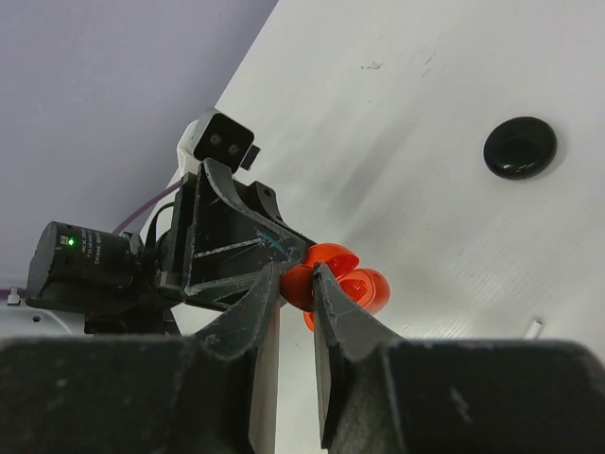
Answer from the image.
Operator: the spot at pixel (467, 329) further than 60 centimeters from cam
Options: Yes | No
Robot: No
Operator: the spot at pixel (442, 213) further than 18 centimeters from cam
Options: No | Yes
Robot: Yes
Operator: the spot at pixel (504, 255) further than 50 centimeters from cam
Options: Yes | No
Robot: No
Operator: the spot at pixel (449, 211) further than 20 centimeters from cam
Options: Yes | No
Robot: Yes
